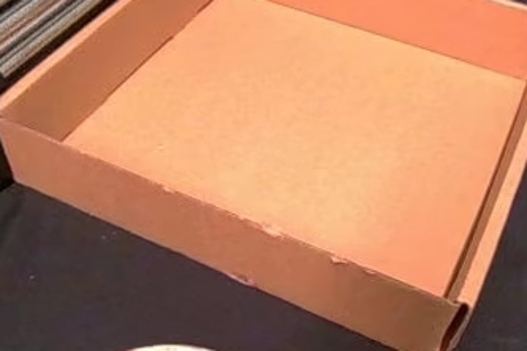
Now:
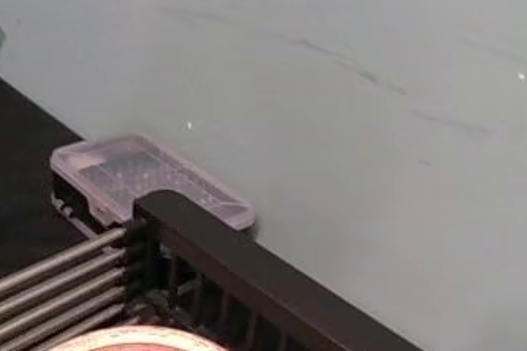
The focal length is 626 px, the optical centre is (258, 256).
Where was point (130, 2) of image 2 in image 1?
out of view
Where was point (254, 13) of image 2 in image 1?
out of view
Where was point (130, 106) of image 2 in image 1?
out of view
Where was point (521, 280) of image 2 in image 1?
out of view
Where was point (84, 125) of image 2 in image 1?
out of view
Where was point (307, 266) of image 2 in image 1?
out of view
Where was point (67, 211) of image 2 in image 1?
out of view
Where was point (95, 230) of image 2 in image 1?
out of view
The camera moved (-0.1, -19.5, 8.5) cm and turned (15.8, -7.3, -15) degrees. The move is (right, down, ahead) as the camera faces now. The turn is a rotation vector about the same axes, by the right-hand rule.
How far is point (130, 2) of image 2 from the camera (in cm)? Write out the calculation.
In image 1: out of view, so can't triangulate
Depth ≈ 51.7 cm
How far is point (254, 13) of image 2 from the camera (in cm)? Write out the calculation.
In image 1: out of view, so can't triangulate
Depth ≈ 42.4 cm
